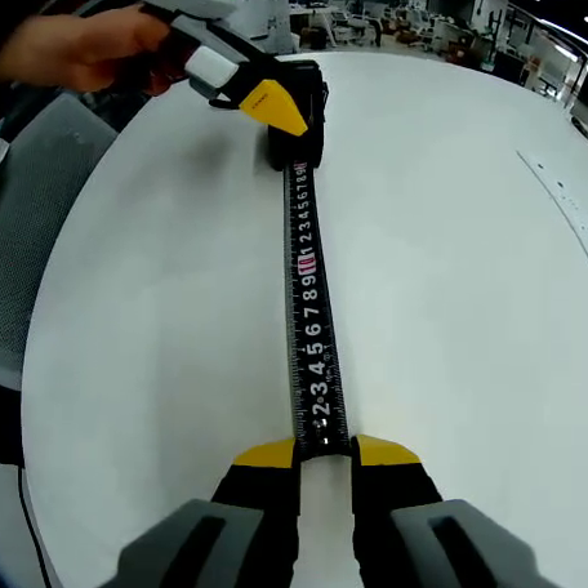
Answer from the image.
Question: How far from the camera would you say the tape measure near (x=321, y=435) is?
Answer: 113 millimetres

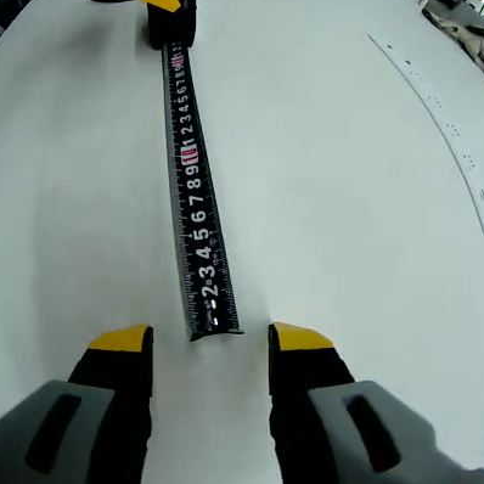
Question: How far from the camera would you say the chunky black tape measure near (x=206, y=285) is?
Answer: 122 millimetres

